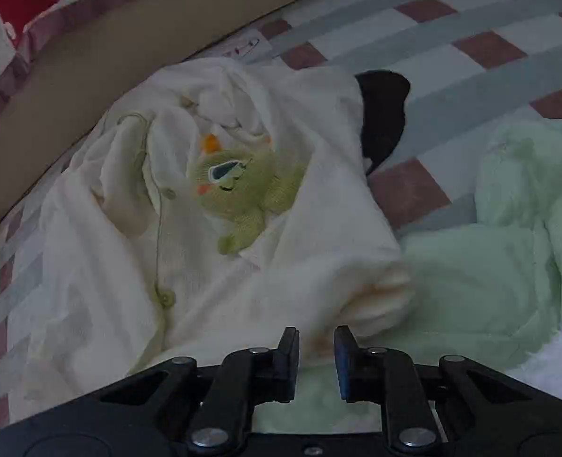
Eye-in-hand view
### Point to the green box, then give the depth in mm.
The camera can't see the green box from here.

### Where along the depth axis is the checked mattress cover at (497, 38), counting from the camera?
305 mm

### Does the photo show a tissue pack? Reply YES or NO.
NO

